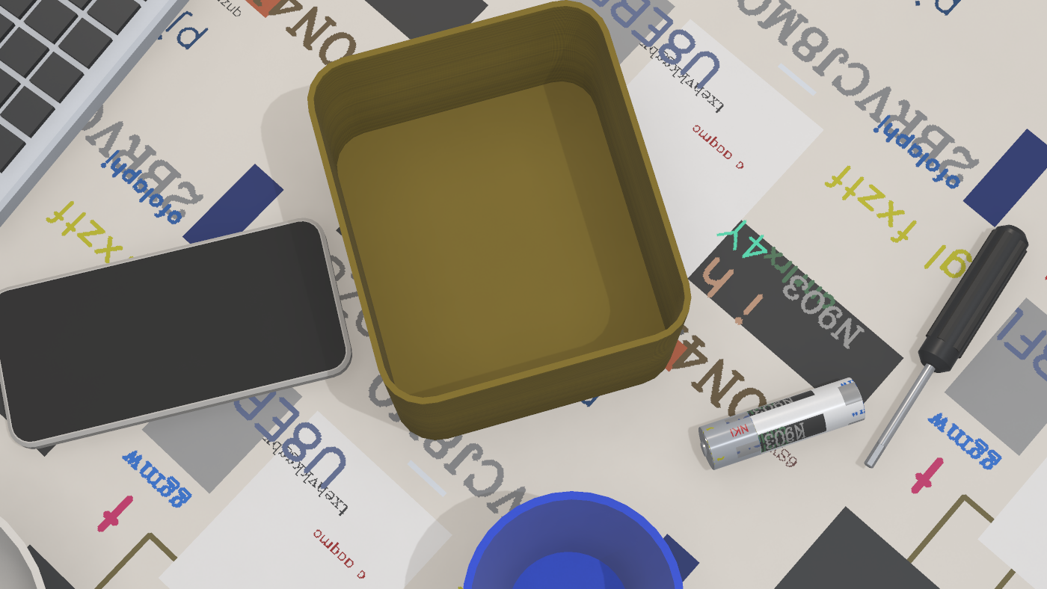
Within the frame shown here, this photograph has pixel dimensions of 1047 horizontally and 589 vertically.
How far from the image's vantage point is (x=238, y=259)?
708 mm

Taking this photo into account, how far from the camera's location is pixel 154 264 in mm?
708

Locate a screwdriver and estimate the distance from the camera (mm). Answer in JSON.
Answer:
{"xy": [961, 317], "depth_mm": 693}

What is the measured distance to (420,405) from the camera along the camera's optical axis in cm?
62.1

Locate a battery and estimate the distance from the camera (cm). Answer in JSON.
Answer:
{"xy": [781, 423], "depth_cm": 68.0}

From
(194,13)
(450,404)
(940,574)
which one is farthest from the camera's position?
(194,13)

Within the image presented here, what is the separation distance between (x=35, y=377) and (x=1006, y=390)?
1.303ft

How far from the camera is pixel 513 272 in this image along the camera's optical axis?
0.712 meters

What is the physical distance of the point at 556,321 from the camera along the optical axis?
70.6 centimetres

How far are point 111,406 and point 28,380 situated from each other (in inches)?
1.42

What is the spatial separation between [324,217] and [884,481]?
0.840 feet

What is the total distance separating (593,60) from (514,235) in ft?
0.263

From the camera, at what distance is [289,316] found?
70.2cm

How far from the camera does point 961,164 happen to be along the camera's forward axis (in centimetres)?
72.5

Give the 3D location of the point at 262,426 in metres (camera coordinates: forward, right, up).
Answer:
(0.700, -0.107, -0.054)

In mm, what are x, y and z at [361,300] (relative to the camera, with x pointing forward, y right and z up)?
(627, -59, -2)

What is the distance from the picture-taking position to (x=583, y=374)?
0.646 metres

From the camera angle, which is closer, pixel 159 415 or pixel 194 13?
pixel 159 415

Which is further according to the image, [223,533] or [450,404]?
[223,533]
